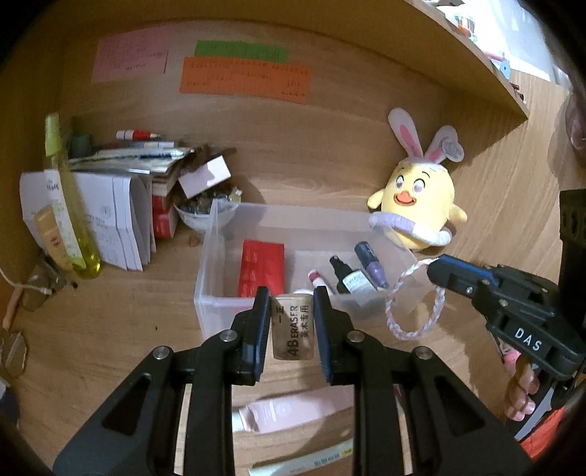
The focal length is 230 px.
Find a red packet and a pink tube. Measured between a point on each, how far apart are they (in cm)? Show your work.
Red packet: pixel (261, 269), depth ~ 27.4 cm
Pink tube: pixel (289, 414), depth ~ 14.9 cm
Offset in the image plane ~ 11.7 cm
Depth offset = 27.4 - 14.9 = 12.5 cm
Total distance = sqrt(offset in the image plane**2 + depth offset**2) = sqrt(11.7**2 + 12.5**2) = 17.1 cm
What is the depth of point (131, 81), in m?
0.223
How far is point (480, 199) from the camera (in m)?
0.319
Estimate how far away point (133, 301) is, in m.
0.214
